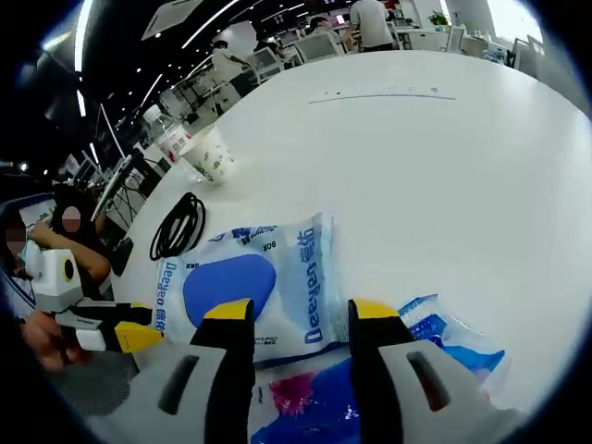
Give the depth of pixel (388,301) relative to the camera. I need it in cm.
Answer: 10.8
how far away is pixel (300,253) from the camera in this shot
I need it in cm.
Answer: 14.6
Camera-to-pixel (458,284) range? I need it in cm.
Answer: 9.0
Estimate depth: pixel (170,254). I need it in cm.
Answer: 21.6
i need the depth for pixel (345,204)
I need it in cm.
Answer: 16.7
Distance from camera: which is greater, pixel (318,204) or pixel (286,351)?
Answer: pixel (318,204)
